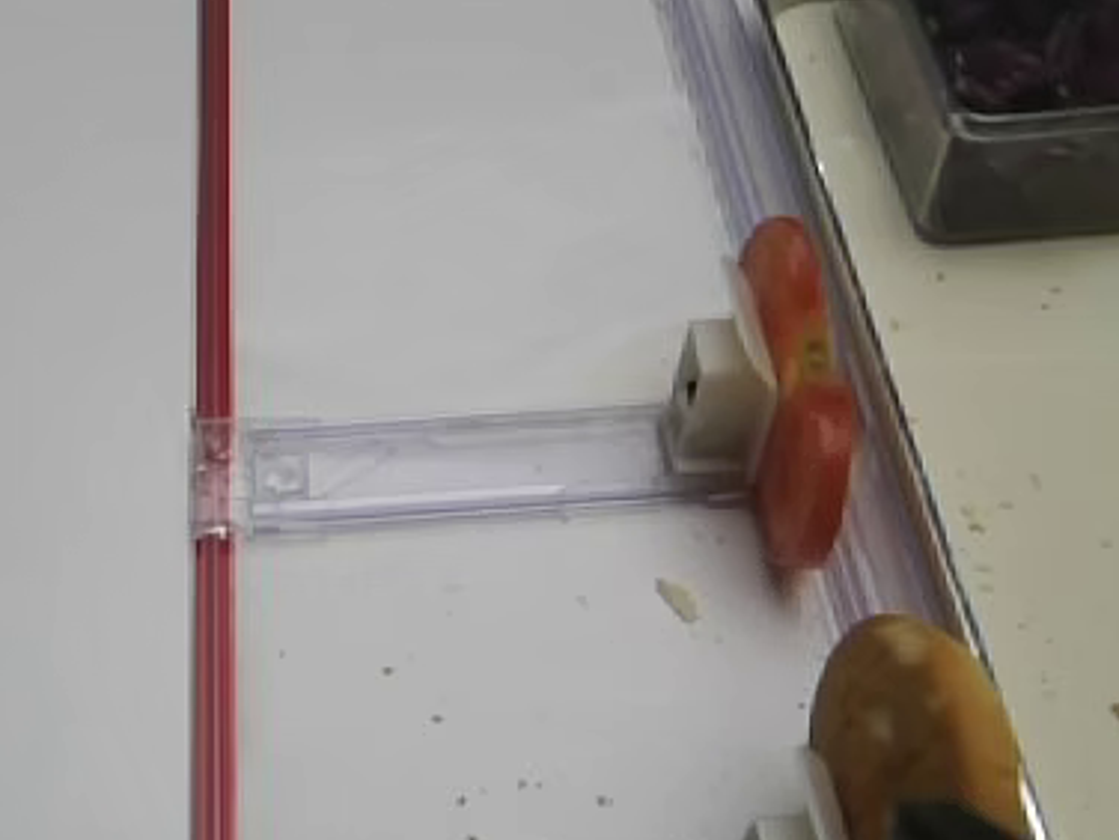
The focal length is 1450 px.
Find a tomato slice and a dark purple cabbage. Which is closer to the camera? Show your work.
Tomato slice: at (802, 487), depth ~ 34.9 cm
Dark purple cabbage: at (1046, 25), depth ~ 47.3 cm
Compare the depths: 34.9 < 47.3
Answer: tomato slice
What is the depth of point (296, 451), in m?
0.414
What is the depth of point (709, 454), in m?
0.392
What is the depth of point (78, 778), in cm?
36.0
